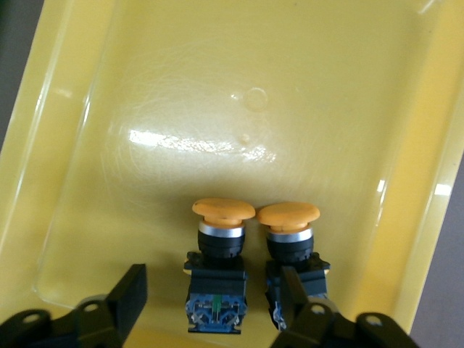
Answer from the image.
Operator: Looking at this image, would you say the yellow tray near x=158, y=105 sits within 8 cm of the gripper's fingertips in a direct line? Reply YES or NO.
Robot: NO
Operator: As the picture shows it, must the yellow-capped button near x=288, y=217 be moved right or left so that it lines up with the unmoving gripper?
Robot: left
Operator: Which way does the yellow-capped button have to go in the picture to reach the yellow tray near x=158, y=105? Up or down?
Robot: up
